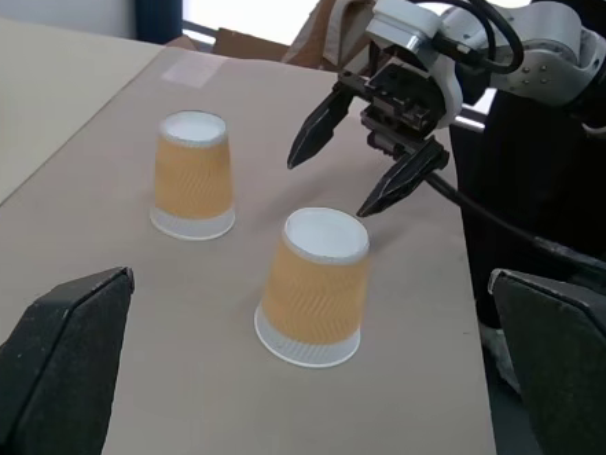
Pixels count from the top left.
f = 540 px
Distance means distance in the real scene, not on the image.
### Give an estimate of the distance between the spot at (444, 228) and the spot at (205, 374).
24.9 centimeters.

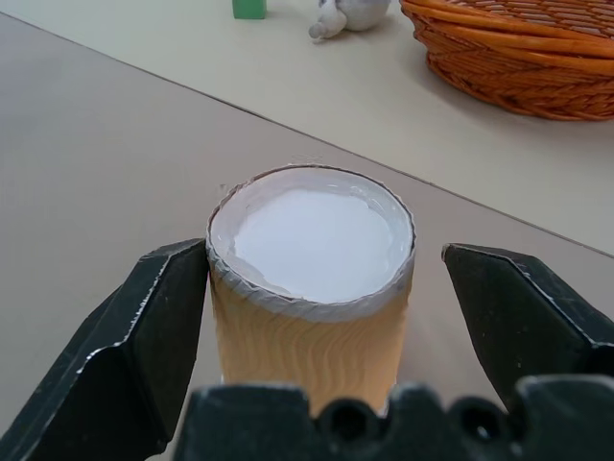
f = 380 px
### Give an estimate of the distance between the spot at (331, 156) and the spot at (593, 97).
19.5 centimeters.

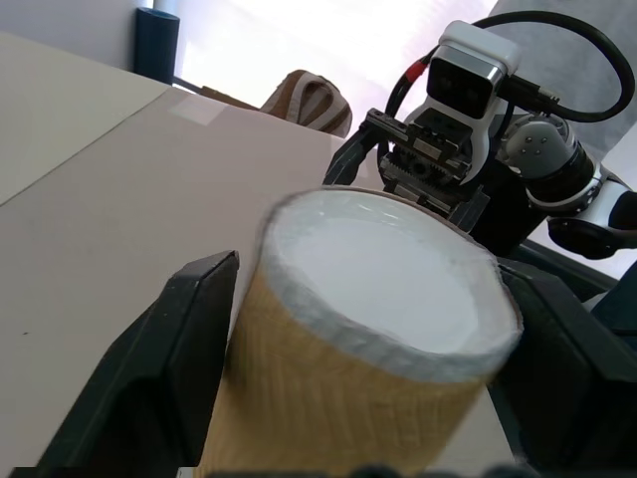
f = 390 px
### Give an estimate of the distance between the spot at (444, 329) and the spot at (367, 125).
20.1 centimeters.

